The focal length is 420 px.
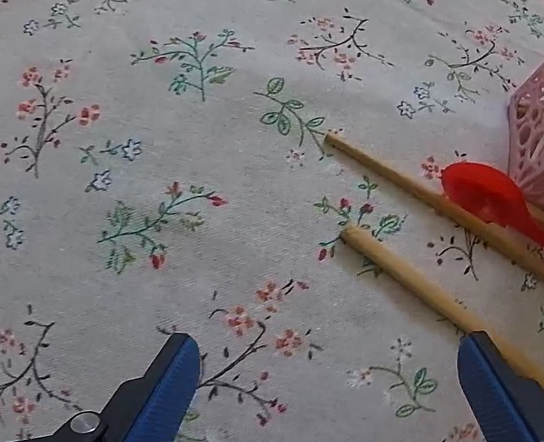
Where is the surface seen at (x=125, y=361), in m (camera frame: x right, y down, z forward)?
(-0.059, 0.054, 0.150)

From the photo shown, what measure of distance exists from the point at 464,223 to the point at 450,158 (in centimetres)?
3.4

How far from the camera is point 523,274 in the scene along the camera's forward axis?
0.17 m

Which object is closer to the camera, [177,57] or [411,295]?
[411,295]

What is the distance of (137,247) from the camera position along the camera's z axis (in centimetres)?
16.3

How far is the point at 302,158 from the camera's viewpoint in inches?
7.10

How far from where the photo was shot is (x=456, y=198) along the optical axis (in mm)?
174

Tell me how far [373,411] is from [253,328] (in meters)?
0.06

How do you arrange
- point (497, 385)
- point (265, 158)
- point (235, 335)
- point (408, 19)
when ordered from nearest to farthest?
point (497, 385) → point (235, 335) → point (265, 158) → point (408, 19)

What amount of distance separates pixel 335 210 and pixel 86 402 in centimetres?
13.2

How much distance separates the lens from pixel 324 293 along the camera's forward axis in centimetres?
16.5

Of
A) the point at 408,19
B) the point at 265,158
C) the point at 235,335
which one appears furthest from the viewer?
the point at 408,19

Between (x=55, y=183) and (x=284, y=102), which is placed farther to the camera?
(x=284, y=102)

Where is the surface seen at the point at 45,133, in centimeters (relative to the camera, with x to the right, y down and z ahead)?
(-10.7, -4.0, 17.1)

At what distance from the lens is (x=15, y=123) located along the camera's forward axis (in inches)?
6.67

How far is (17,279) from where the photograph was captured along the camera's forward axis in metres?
0.15

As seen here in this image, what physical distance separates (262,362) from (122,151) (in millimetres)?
106

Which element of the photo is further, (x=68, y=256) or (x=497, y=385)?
(x=68, y=256)

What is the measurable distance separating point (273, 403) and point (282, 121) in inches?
4.73

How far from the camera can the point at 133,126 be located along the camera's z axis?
176 mm

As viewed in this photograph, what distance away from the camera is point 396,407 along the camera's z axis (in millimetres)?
154

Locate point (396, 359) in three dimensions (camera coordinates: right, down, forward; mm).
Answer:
(50, 57, 160)

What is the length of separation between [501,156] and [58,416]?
9.52 inches
